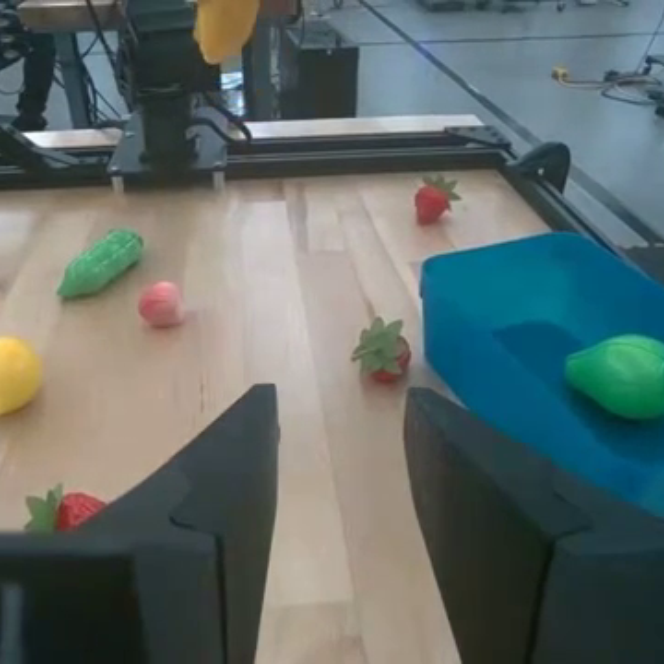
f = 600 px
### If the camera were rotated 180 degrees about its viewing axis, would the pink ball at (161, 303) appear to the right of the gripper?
Yes

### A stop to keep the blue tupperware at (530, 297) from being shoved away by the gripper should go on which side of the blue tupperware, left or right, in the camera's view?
Right

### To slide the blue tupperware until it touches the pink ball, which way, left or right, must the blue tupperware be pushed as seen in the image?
Left

